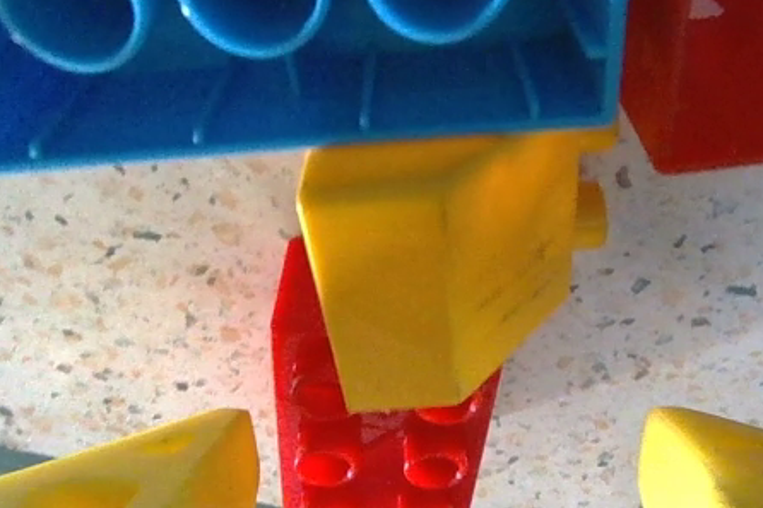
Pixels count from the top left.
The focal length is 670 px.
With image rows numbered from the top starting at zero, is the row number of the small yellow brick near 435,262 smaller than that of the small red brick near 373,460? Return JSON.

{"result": "yes"}

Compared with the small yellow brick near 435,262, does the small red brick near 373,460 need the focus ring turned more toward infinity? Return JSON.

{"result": "yes"}

